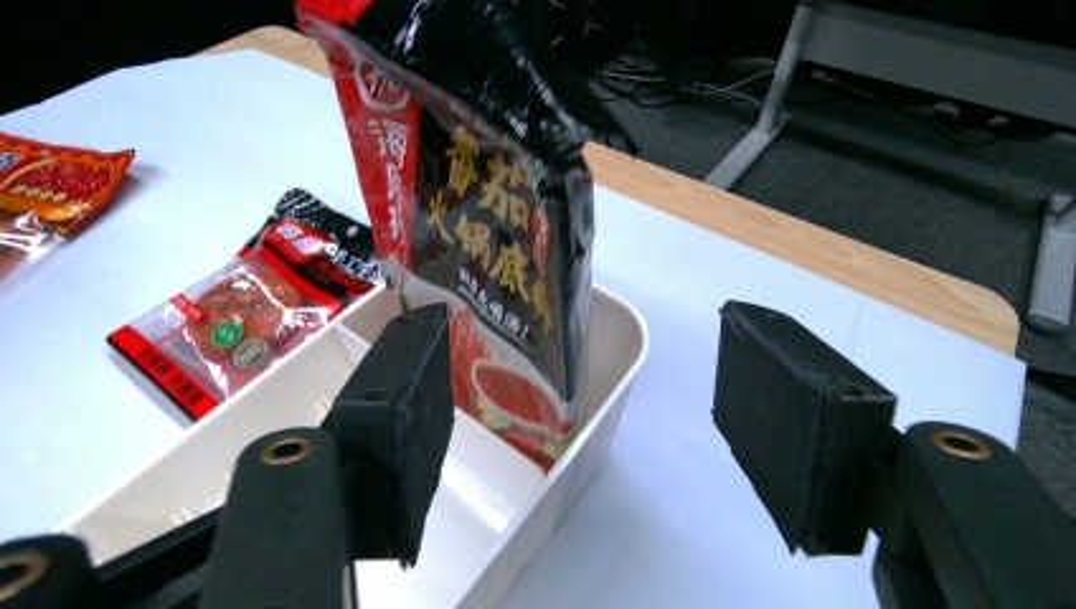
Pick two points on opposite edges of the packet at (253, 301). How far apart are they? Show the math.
Real size ≈ 15.0 cm
Endpoints: (154, 382), (353, 221)
Size in the image = √((353 - 154)² + (382 - 221)²) = 256 px
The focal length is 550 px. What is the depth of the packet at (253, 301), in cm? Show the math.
Depth = focal length · real size / size in the image = 550 · 15.0 / 256 = 32.2 cm
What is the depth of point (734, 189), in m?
1.513
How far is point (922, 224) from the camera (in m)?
1.429
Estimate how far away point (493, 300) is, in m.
0.190
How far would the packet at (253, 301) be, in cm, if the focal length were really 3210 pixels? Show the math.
Depth = focal length · real size / size in the image = 3210 · 15.0 / 256 = 188.1 cm
